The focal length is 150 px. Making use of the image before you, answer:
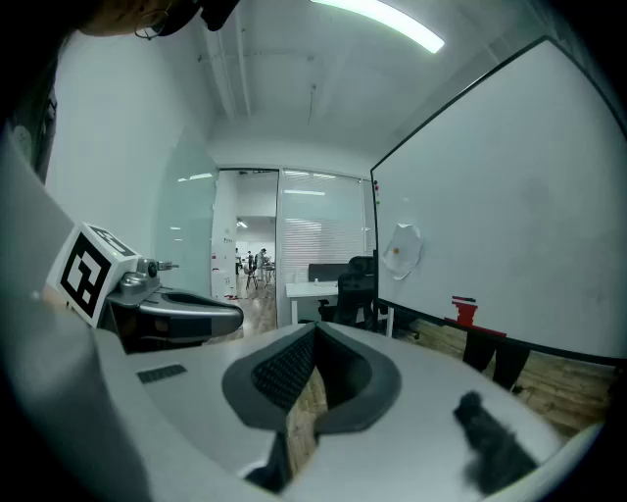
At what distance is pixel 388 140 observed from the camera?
2500 millimetres

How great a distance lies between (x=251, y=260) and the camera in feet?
10.259

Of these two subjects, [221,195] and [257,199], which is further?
[257,199]

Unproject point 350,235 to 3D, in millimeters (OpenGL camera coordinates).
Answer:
(515, 228, -2183)

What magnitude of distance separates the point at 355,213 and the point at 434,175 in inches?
69.14

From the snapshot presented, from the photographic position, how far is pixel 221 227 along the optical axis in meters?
2.169

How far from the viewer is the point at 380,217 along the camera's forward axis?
34.66 inches

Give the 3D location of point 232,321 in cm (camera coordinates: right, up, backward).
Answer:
(-8.5, -7.1, -13.1)

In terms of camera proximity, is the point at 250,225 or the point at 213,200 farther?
the point at 250,225

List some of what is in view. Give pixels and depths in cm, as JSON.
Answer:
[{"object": "sheet", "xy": [402, 248], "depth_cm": 70.9}]

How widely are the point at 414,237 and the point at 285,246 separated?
157.1cm

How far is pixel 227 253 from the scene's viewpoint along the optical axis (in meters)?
2.545

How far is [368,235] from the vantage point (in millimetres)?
2262

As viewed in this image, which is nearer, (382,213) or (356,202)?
(382,213)

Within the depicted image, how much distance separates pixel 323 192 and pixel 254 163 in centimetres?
111.5

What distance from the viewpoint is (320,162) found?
2.119 m

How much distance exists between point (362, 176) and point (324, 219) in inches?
40.77

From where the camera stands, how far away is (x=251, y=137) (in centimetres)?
187.0
